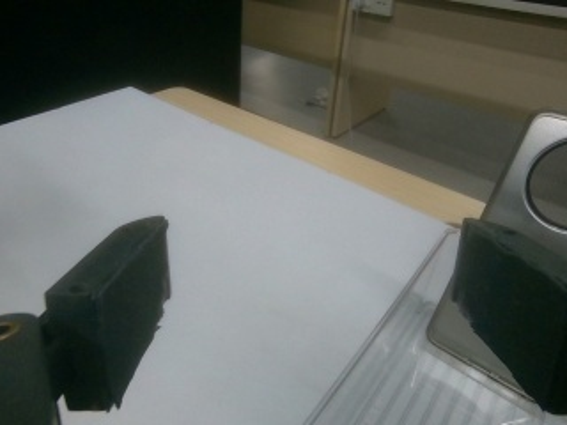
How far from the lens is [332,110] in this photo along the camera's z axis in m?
1.878

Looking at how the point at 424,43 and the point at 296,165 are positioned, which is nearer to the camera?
the point at 296,165

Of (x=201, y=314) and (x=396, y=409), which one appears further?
(x=201, y=314)

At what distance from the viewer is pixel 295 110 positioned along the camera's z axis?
7.211 feet

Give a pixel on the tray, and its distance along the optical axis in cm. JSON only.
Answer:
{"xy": [397, 379], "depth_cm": 24.9}

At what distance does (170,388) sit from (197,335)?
1.60 inches

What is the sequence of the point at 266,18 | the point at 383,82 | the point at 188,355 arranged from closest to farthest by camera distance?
the point at 188,355 < the point at 383,82 < the point at 266,18

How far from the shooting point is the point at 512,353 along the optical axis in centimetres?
7.7

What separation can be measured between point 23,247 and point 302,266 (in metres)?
0.244

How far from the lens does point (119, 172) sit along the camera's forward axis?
432 millimetres

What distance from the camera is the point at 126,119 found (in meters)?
0.536

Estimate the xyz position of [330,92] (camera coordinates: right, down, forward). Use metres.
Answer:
(0.222, -0.568, 1.836)

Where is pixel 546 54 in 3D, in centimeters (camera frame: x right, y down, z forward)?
(86.3, -52.1, 127.3)

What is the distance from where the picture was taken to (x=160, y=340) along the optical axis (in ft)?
0.875

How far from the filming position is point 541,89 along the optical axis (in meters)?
1.329

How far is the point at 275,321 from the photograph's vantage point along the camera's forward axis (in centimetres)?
28.4

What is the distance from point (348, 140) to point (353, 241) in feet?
5.406

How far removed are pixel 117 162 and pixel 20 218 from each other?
4.88 inches
